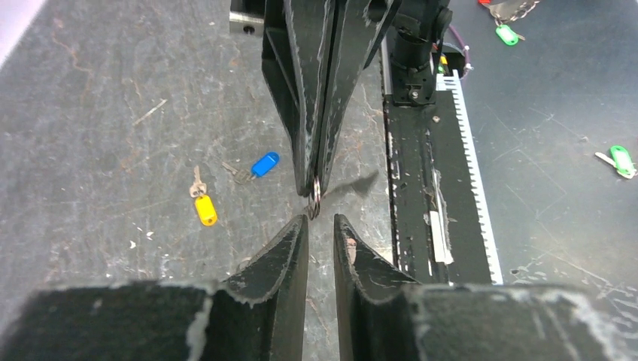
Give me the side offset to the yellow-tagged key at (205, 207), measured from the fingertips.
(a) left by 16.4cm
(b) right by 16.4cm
a
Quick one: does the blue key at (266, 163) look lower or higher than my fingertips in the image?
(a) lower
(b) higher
b
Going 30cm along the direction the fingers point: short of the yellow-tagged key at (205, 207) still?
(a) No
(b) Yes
a
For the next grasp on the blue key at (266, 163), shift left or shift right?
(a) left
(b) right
a
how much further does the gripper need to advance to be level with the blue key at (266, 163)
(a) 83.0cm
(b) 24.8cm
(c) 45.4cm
b
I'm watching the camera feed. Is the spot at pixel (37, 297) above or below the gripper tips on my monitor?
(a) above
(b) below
b
